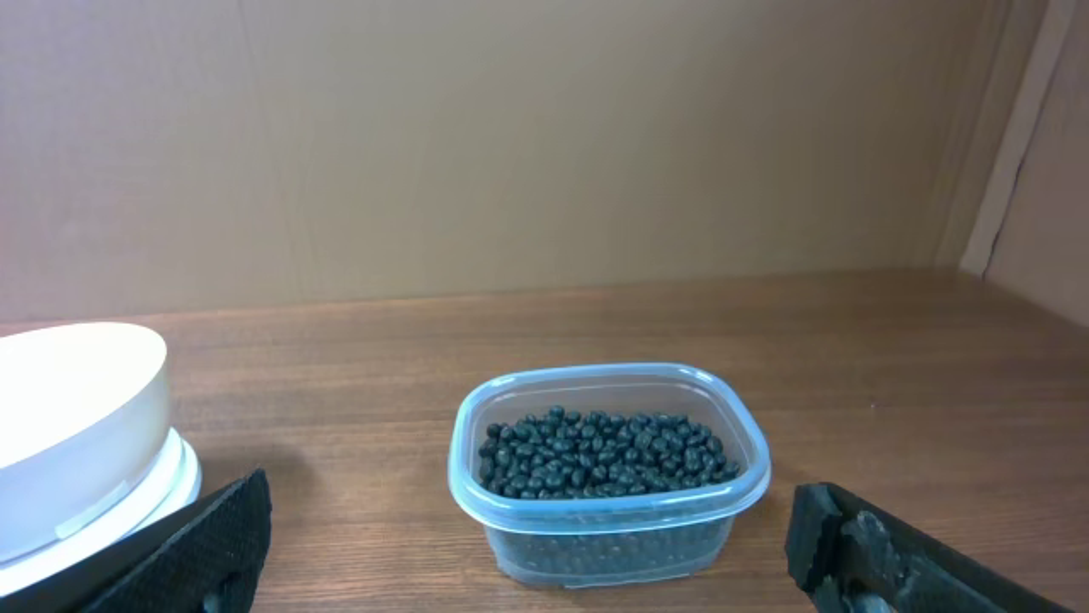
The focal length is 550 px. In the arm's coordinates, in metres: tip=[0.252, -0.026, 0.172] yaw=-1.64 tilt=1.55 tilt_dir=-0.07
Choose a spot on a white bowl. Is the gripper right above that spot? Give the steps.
White bowl: at (85, 392)
Going straight down, the gripper lands: below the image
Error right in the image ≈ -0.311 m
Error up in the image ≈ 0.232 m
Image right, in the arm's axes = (cos(yaw), sin(yaw)) = (cos(-1.64), sin(-1.64)) = (-0.069, -0.998)
Image up, in the arm's axes = (-sin(yaw), cos(yaw)) = (0.998, -0.069)
Move = error right * image right + error up * image up = -0.311 * (-0.069, -0.998) + 0.232 * (0.998, -0.069) = (0.253, 0.294) m
Target = tip + move = (0.252, -0.026) + (0.253, 0.294) = (0.505, 0.268) m
Length of the move = sqrt(0.253^2 + 0.294^2) = 0.388 m
Lined up (within 0.02 m)? 0.388 >= 0.02, so no
